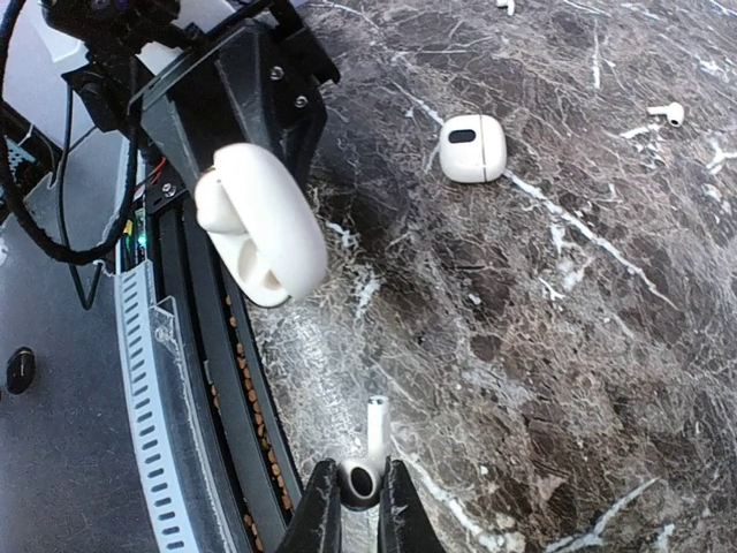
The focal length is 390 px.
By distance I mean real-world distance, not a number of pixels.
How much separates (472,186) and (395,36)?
0.690 feet

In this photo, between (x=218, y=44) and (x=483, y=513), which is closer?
(x=218, y=44)

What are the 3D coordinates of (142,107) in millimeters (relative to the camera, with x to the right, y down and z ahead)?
(-110, -87, 170)

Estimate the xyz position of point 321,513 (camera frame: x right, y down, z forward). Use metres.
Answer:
(-0.007, 0.046, 0.068)

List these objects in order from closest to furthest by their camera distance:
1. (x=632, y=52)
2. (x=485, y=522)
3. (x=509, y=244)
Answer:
(x=485, y=522) → (x=509, y=244) → (x=632, y=52)

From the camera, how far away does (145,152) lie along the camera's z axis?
0.357 m

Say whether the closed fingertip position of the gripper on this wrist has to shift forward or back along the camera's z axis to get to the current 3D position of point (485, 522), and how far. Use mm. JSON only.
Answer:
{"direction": "forward", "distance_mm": 77}

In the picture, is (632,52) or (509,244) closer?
(509,244)

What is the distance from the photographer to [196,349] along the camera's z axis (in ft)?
0.882

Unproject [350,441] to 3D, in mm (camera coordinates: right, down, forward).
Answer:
(-4, 93, 210)

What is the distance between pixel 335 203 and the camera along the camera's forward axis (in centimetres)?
28.1

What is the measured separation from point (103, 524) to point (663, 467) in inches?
15.22

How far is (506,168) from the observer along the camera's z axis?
0.249 meters

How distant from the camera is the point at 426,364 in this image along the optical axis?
8.49 inches

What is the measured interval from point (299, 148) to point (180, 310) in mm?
186

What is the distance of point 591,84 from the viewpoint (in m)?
0.255

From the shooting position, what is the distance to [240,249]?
12.7cm

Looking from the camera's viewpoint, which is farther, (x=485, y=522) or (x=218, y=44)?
(x=485, y=522)

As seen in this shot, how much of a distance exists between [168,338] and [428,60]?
12.68 inches

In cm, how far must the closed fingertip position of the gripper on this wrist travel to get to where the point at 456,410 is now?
12.1

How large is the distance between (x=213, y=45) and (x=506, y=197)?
192 millimetres

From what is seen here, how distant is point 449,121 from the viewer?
0.253m

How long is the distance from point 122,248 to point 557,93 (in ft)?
1.362

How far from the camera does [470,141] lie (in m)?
0.238

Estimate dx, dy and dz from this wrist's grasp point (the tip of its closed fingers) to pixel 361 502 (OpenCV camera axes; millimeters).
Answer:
(0, 2, -9)

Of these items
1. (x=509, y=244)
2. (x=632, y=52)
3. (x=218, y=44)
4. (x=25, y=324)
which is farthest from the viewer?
(x=25, y=324)

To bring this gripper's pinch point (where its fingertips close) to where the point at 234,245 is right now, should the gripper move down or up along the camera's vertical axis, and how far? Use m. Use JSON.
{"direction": "up", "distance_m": 0.062}
